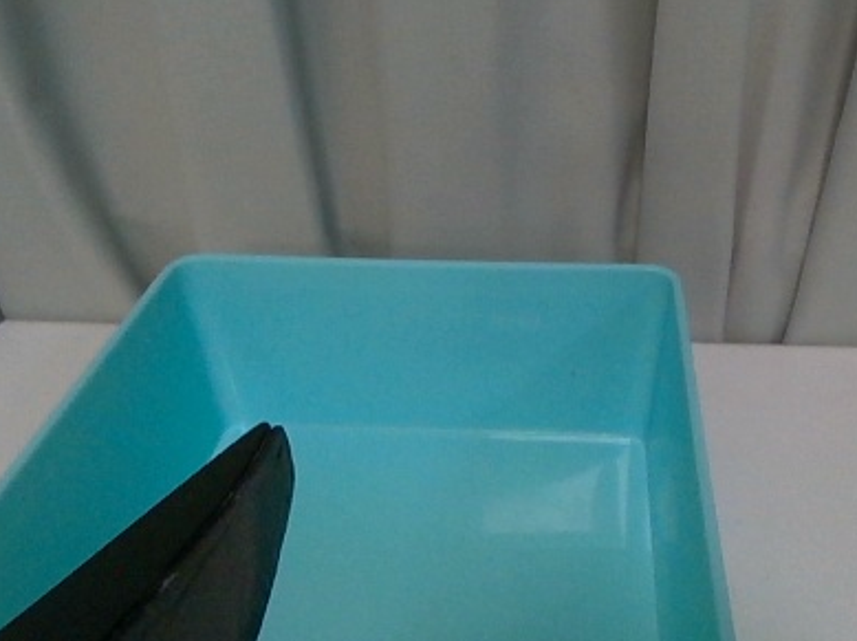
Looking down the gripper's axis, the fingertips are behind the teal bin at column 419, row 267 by 27.1 centimetres.
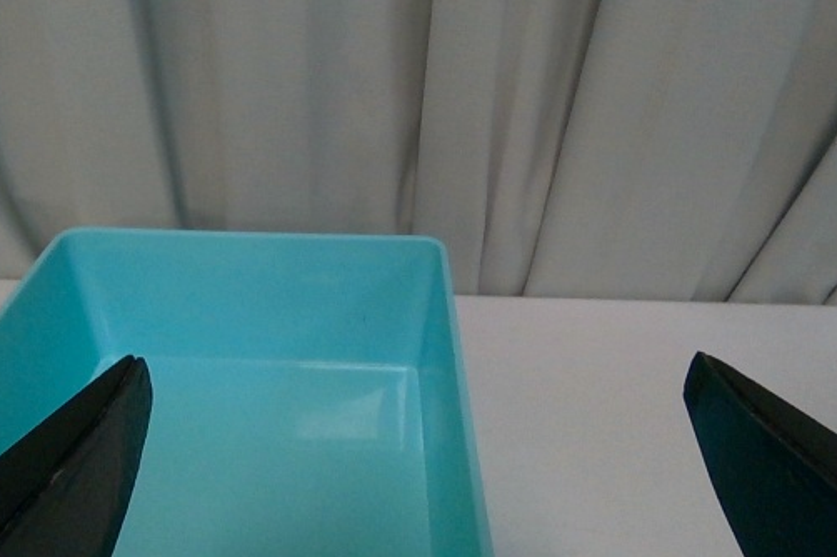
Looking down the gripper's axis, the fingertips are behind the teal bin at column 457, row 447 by 12.2 centimetres.
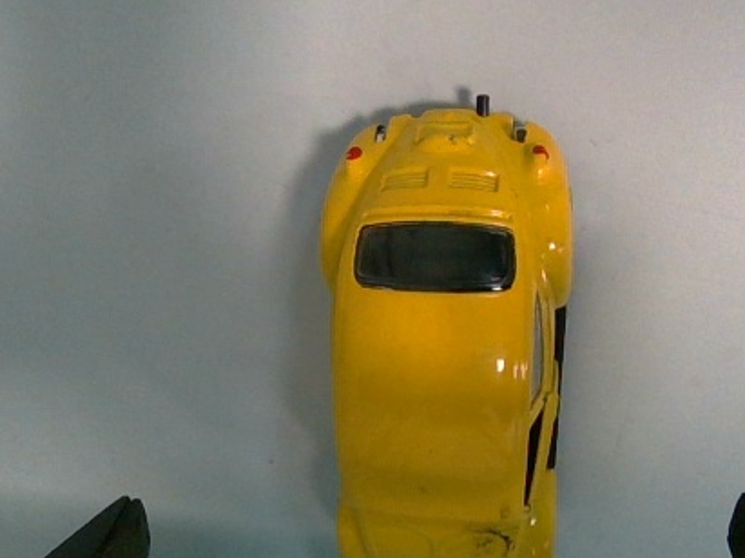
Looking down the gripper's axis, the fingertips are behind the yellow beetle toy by 1.8 centimetres.
